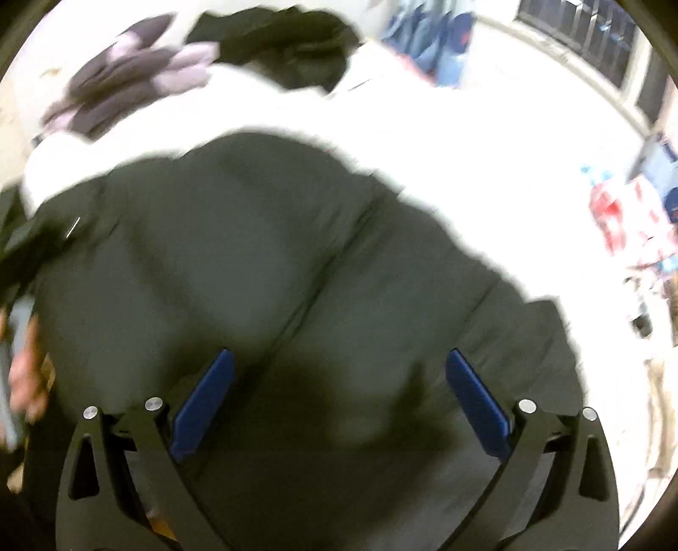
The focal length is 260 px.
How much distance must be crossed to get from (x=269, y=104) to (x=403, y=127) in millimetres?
304

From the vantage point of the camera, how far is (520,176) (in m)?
0.482

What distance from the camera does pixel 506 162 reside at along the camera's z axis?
51.3cm

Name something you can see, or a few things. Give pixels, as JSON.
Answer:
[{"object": "bed", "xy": [445, 178]}]

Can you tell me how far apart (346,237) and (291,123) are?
35.2 cm

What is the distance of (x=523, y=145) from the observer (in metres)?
0.561

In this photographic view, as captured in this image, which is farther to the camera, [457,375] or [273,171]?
[273,171]

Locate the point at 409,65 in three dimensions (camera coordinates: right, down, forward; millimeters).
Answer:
(244, -704, 633)

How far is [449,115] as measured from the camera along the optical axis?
584 millimetres

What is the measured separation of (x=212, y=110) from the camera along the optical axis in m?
0.337

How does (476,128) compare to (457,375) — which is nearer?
(457,375)

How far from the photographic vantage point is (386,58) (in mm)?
597

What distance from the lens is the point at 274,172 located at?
200 mm

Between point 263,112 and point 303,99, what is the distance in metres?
0.140

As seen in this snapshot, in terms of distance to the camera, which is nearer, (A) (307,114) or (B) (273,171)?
(B) (273,171)

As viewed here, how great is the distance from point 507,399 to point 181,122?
18.57 inches

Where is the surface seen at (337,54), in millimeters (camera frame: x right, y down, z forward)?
(2, -591, 506)

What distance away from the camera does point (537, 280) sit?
0.295 m
